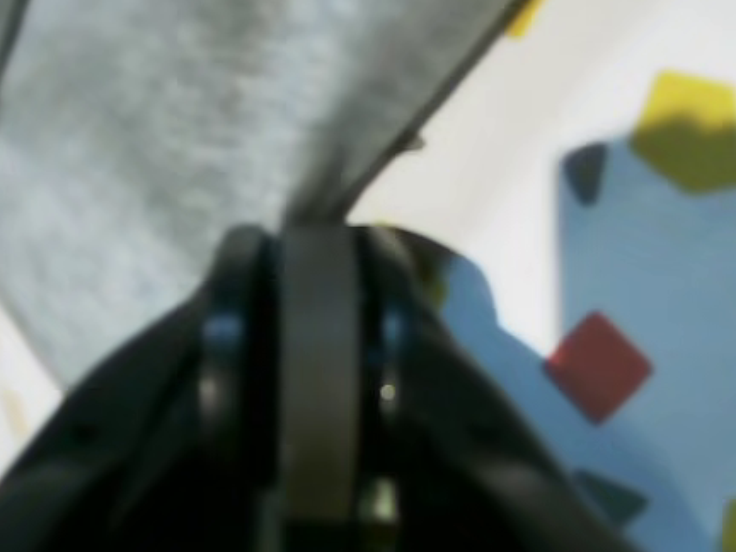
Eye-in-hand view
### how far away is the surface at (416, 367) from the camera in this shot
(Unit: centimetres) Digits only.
9.3

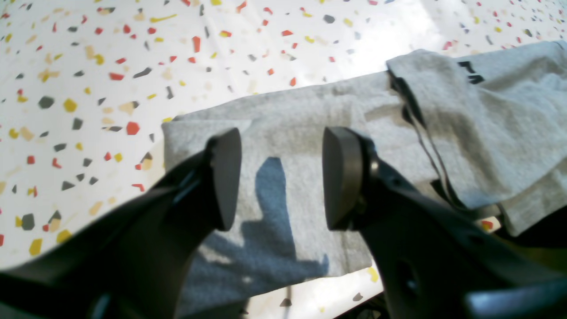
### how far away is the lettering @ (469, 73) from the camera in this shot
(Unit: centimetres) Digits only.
26.0

